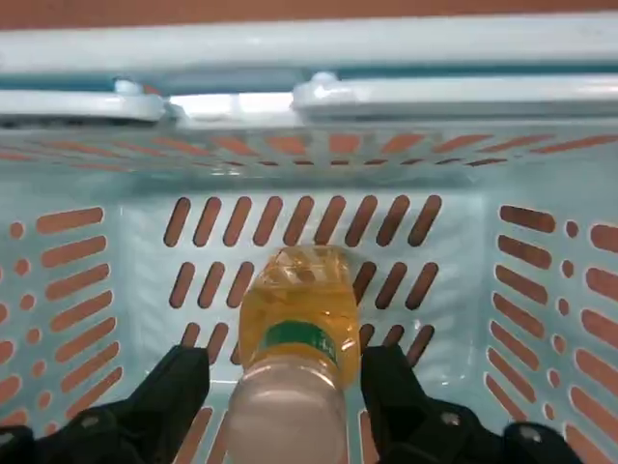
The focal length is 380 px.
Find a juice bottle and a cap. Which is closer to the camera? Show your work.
Juice bottle: at (299, 348), depth ≈ 13.7 cm
Cap: at (286, 415), depth ≈ 11.4 cm
Compare the depths: 11.4 < 13.7
Closer to the camera: cap
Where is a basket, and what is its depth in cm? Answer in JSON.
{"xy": [432, 181], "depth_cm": 25.2}
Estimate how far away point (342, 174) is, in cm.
25.3
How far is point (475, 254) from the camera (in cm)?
25.7
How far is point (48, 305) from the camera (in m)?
0.208
